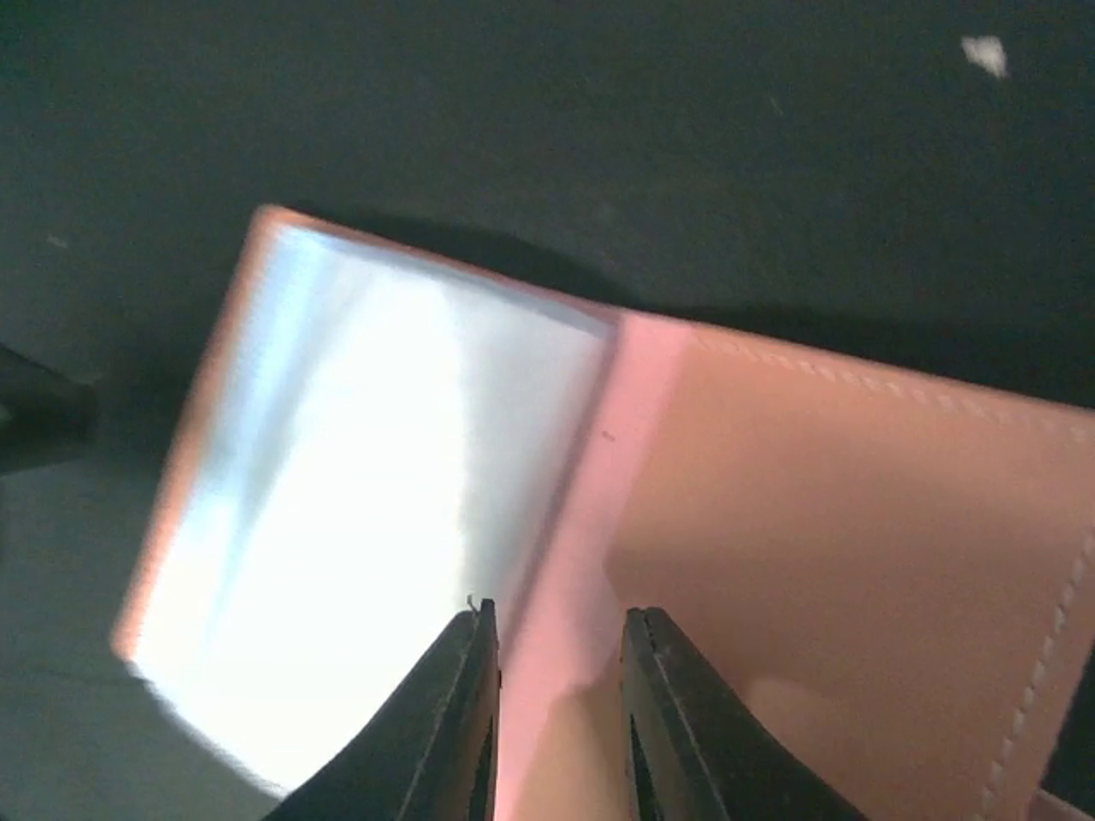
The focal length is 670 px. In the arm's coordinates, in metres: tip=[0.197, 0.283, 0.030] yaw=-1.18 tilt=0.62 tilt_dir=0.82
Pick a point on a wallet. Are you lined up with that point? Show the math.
Wallet: pixel (864, 534)
Going straight down, the gripper lands at: (582, 627)
Offset right in the picture ≈ 0.040 m
Offset up in the picture ≈ 0.017 m
Picture right, in the arm's axes = (cos(yaw), sin(yaw)) = (cos(-1.18), sin(-1.18)) = (0.381, -0.925)
Picture up, in the arm's axes = (-sin(yaw), cos(yaw)) = (0.925, 0.381)
Move = offset right × picture right + offset up × picture up = 0.040 × (0.381, -0.925) + 0.017 × (0.925, 0.381) = (0.031, -0.031) m
Target = tip + move = (0.197, 0.283) + (0.031, -0.031) = (0.228, 0.252) m
Distance to move = √(0.031² + (-0.031)²) = 0.044 m
Lined up (within 0.02 m)? 0.044 ≥ 0.02, so no
